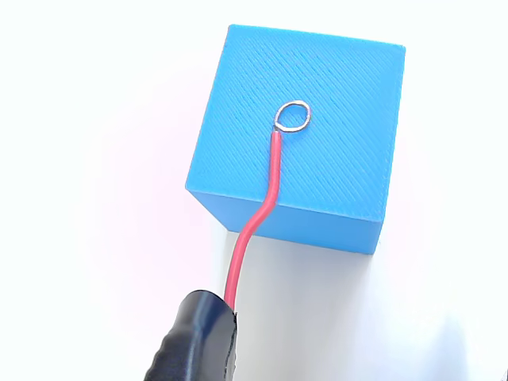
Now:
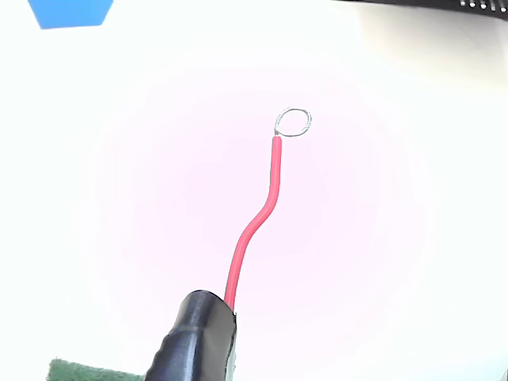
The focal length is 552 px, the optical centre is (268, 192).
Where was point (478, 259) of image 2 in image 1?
out of view
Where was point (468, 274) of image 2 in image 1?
out of view
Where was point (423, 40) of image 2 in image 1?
out of view
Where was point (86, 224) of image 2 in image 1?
out of view
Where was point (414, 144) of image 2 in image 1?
out of view
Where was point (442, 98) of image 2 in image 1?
out of view
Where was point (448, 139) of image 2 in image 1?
out of view
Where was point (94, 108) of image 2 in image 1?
out of view
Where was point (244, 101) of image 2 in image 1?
out of view
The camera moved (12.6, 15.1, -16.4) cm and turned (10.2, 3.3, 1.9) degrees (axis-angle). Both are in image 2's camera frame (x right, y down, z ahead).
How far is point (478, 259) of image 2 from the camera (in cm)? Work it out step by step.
Match in image 1: out of view, so can't triangulate
Depth by eye ≈ 23.9 cm
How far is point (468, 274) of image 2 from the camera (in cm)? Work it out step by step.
Match in image 1: out of view, so can't triangulate
Depth by eye ≈ 23.6 cm
